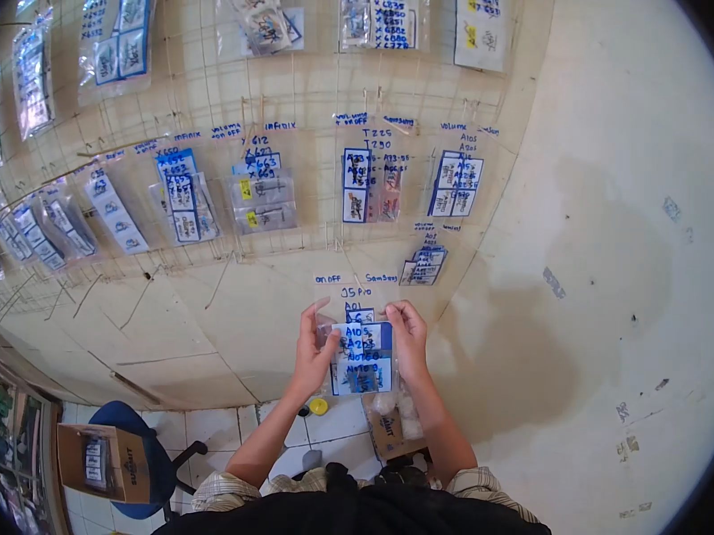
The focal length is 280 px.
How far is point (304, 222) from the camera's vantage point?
496mm

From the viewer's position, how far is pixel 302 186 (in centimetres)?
43.6

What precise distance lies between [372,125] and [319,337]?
321 millimetres

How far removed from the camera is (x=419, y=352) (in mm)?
367

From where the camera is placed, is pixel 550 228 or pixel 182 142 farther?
pixel 550 228

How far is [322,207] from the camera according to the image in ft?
1.562

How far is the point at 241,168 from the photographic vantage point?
1.169 ft

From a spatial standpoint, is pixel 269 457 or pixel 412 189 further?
pixel 412 189

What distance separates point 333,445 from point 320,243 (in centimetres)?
105.6

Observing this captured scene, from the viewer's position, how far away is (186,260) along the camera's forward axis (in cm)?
47.2

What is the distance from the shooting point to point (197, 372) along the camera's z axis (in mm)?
817

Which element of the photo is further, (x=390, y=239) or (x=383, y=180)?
(x=390, y=239)

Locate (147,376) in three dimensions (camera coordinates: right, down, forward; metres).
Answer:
(-0.775, 0.423, 0.746)

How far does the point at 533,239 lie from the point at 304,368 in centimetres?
50.8

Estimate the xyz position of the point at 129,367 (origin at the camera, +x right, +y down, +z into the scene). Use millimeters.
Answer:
(-785, 363, 661)

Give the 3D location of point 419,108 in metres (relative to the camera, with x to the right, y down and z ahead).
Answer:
(0.104, -0.256, 0.382)

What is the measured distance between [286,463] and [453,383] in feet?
2.751

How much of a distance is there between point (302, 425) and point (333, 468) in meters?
0.806

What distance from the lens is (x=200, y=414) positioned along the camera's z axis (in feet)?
3.560

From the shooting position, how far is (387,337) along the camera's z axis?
0.395 m

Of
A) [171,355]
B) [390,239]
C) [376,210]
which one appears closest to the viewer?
[376,210]

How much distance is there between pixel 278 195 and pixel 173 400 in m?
1.170

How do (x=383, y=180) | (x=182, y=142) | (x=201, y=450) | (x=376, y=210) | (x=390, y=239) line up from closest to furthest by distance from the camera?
1. (x=182, y=142)
2. (x=383, y=180)
3. (x=376, y=210)
4. (x=390, y=239)
5. (x=201, y=450)
